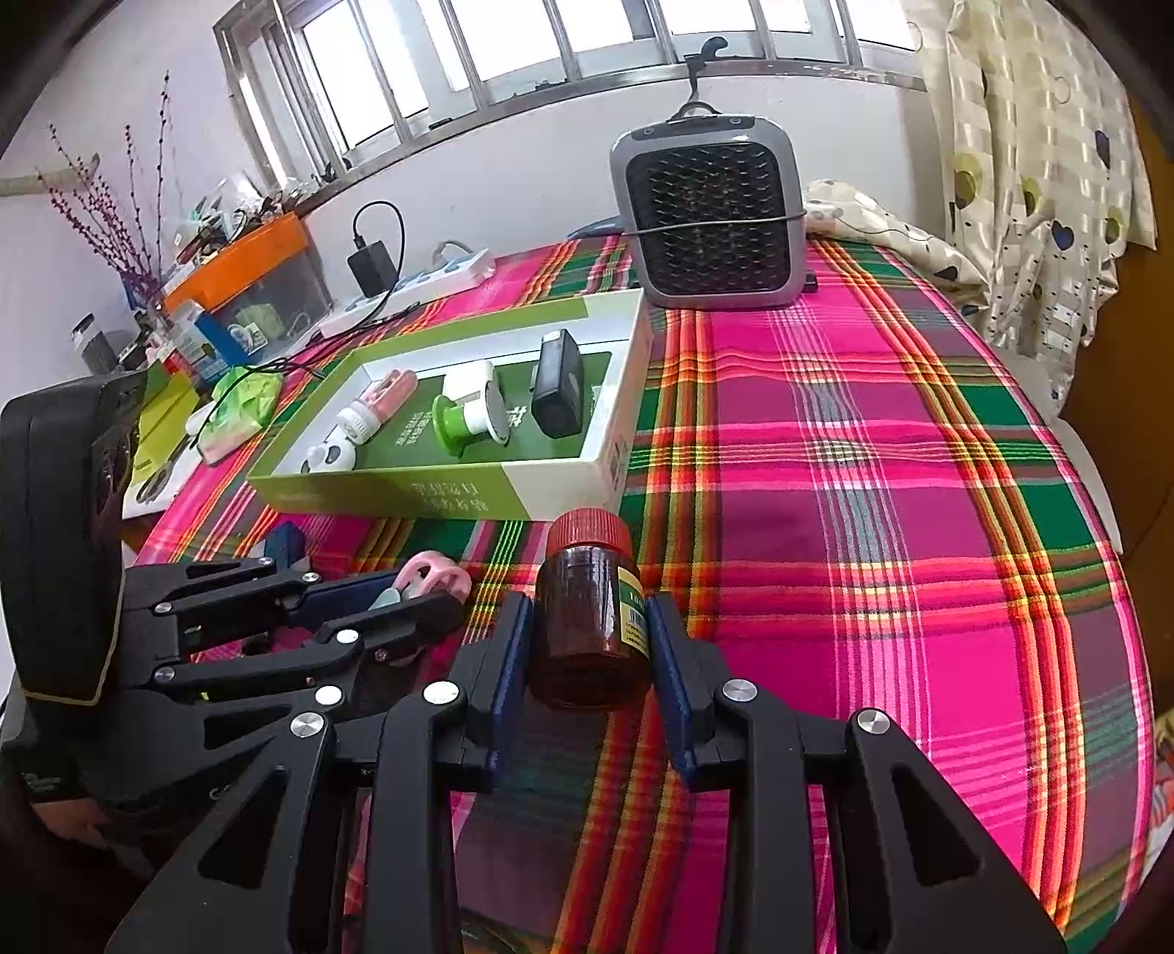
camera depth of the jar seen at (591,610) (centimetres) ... 10.6
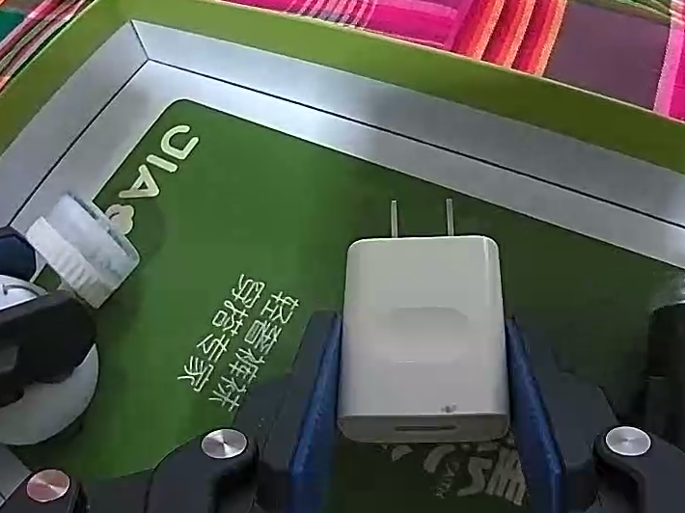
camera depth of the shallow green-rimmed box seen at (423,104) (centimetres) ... 15.1
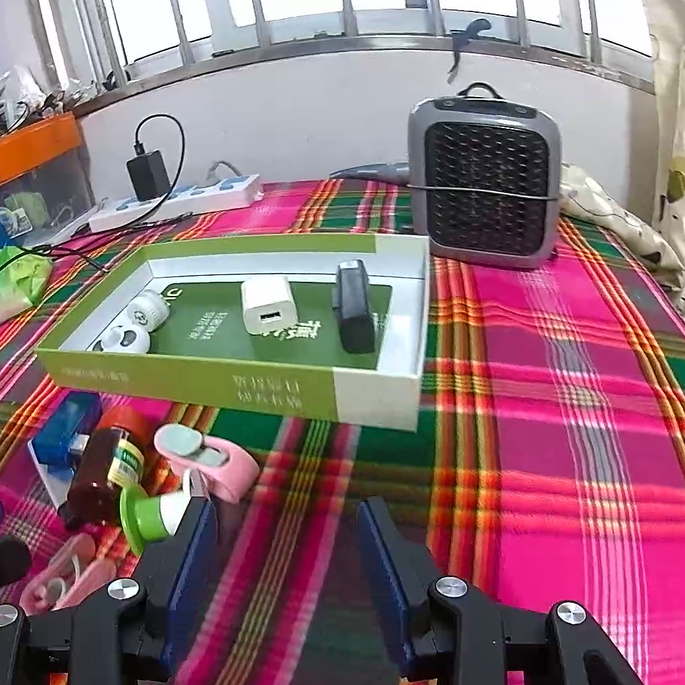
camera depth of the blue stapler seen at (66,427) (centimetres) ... 20.1
